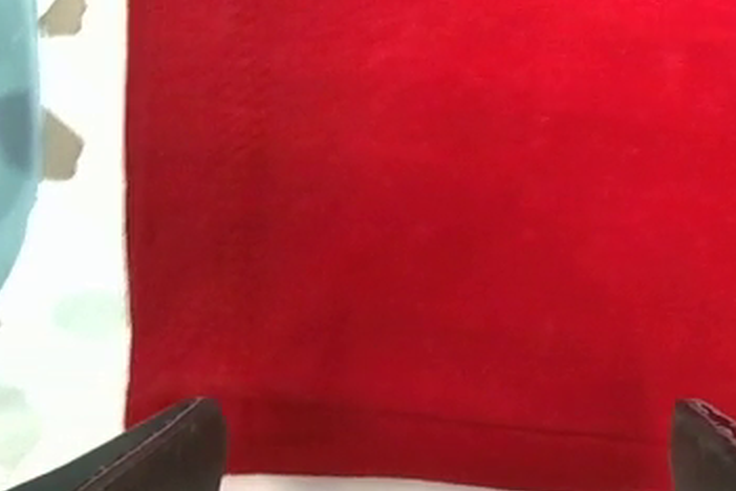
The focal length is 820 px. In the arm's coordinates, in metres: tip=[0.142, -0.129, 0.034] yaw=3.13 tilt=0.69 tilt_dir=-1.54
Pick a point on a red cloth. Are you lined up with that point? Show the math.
Red cloth: pixel (565, 103)
Spot straight below the gripper: (451, 386)
Gap right in the picture ≈ 0.022 m
Gap up in the picture ≈ 0.058 m
Picture right, in the arm's axes = (cos(yaw), sin(yaw)) = (cos(3.13), sin(3.13)) = (-1.000, 0.012)
Picture up, in the arm's axes = (-sin(yaw), cos(yaw)) = (-0.012, -1.000)
Move = gap right × picture right + gap up × picture up = 0.022 × (-1.000, 0.012) + 0.058 × (-0.012, -1.000) = (-0.023, -0.058) m
Target = tip + move = (0.142, -0.129) + (-0.023, -0.058) = (0.119, -0.187) m
Distance to move = √((-0.023)² + (-0.058)²) = 0.062 m
Lined up (within 0.02 m)? 0.062 ≥ 0.02, so no
